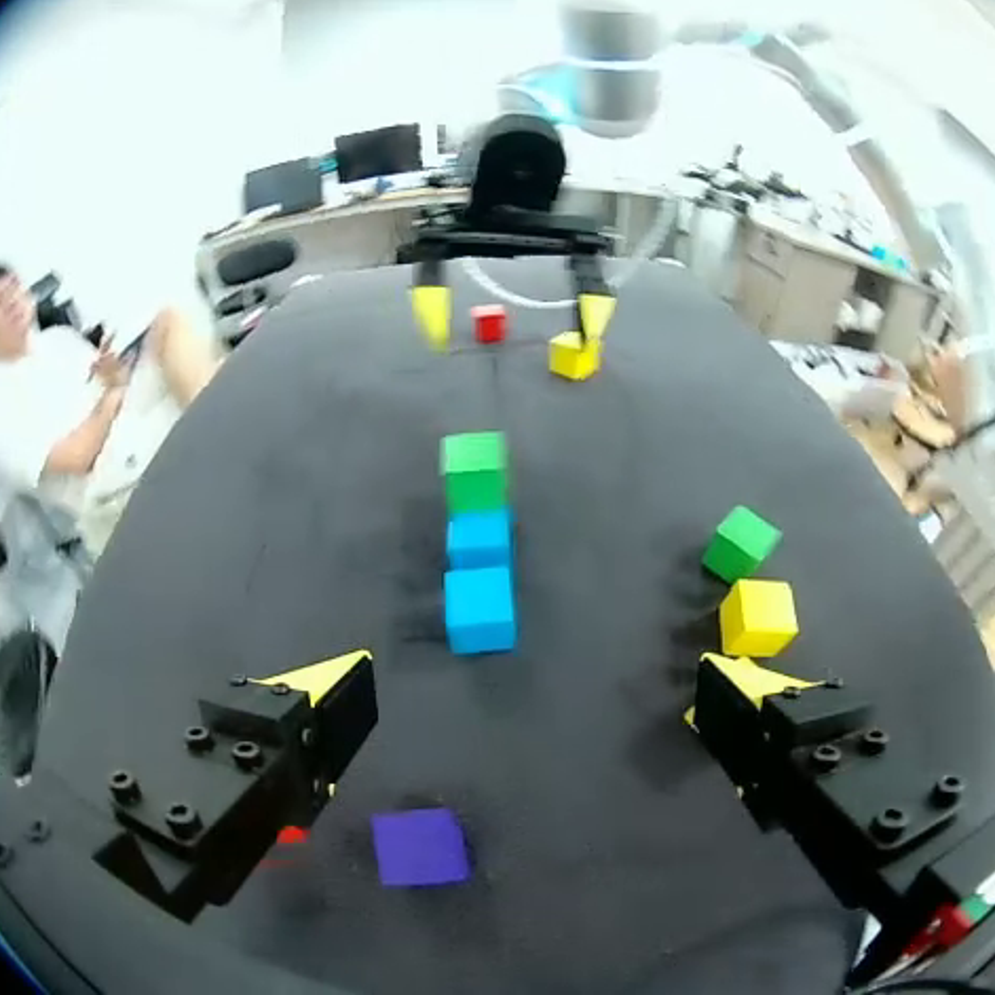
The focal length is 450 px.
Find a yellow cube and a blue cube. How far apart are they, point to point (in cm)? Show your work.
Yellow cube: pixel (759, 624), depth ≈ 19.0 cm
Blue cube: pixel (478, 594), depth ≈ 20.4 cm
Gap across the image ≈ 13.6 cm
Depth gap = 20.4 − 19.0 = 1.4 cm
Total distance = √(gap across the image² + depth gap²) = √(13.6² + 1.4²) = 13.7 cm
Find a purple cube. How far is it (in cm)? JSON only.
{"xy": [421, 846], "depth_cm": 12.4}
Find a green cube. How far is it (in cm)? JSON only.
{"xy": [746, 539], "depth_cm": 22.8}
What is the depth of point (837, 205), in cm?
193.9
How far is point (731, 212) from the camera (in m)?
1.773
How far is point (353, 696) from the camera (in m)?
0.090
